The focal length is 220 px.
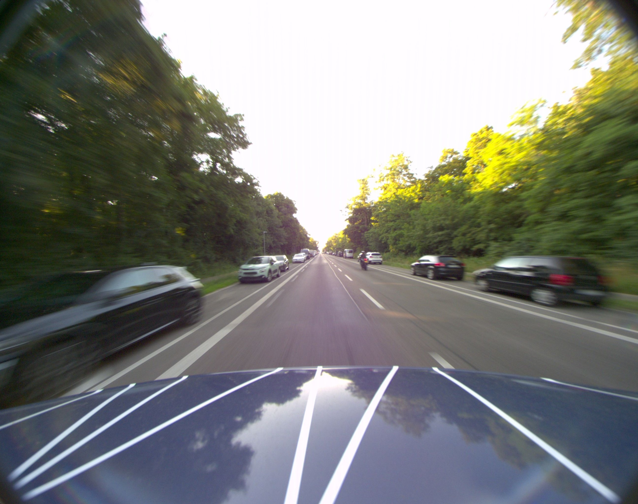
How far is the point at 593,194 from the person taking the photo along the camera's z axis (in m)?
11.2

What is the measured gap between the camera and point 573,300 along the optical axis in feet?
19.1

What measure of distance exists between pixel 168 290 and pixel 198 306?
71 cm

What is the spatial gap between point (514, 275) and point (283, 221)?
55156 mm

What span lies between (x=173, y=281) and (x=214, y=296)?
4.89m

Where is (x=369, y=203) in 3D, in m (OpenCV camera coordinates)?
(13.52, -13.91, 61.25)

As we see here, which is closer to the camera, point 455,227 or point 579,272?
point 579,272

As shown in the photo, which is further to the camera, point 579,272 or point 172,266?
point 172,266

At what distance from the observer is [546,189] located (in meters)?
14.5

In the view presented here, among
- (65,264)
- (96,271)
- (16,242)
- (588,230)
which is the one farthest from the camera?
(588,230)

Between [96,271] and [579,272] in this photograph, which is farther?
[96,271]

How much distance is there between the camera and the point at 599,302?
19.2ft

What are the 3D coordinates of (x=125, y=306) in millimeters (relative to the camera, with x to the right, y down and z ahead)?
(-3132, 828, 3596)

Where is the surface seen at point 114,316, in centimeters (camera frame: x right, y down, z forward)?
(-307, 92, 333)

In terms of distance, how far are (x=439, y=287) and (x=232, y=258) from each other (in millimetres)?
22300

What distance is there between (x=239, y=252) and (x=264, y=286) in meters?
15.9

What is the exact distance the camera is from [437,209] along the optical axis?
81.3 ft

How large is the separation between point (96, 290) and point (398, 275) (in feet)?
52.0

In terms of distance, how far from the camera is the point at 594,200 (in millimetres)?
11859

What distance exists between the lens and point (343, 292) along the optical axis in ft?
30.6

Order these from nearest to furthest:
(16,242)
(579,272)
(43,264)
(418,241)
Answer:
(579,272) → (16,242) → (43,264) → (418,241)

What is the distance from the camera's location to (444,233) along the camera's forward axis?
2163 cm

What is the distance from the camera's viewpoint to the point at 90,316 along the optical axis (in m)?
2.99
